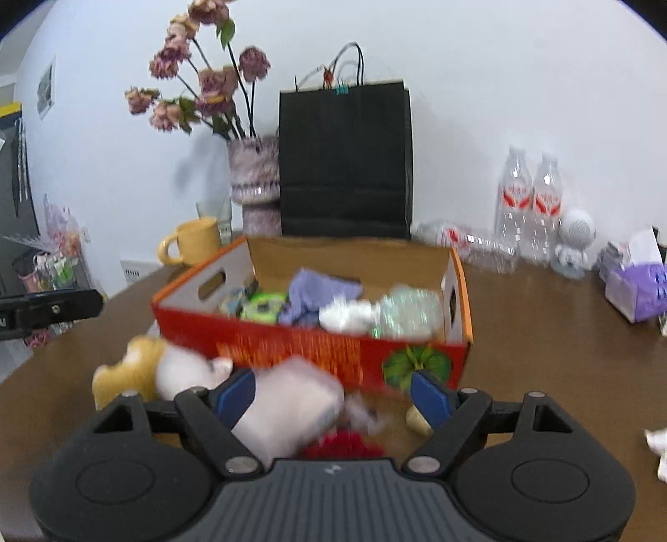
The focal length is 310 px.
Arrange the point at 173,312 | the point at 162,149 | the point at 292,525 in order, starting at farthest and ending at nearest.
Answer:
the point at 162,149 → the point at 173,312 → the point at 292,525

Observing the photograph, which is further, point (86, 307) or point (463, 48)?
point (463, 48)

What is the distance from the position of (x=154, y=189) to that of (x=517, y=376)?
1124 millimetres

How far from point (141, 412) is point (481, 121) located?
658mm

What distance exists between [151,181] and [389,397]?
1047 mm

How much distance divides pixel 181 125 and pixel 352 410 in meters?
0.630

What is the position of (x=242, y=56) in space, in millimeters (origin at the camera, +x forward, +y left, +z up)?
(417, 167, 445)

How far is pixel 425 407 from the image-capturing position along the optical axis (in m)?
0.113

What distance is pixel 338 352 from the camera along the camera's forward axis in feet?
0.855

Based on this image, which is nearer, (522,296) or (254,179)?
(522,296)

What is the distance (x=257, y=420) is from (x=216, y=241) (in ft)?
1.601

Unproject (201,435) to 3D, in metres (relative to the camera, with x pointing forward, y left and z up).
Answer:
(0.065, 0.032, -0.032)

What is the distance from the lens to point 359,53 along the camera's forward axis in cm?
48.2

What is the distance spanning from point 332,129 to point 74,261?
5.569 feet

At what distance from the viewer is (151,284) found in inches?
21.01

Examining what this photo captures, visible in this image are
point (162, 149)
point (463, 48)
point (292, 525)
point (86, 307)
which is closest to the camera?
point (292, 525)

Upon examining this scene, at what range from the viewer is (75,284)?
1365 millimetres

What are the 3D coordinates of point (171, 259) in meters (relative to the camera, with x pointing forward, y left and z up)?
(0.570, 0.334, 0.085)

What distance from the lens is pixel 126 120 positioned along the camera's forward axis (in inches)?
31.55

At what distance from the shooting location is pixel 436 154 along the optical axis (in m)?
0.555

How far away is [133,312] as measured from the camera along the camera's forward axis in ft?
1.438

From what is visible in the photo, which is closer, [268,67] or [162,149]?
[268,67]

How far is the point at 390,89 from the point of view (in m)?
0.426
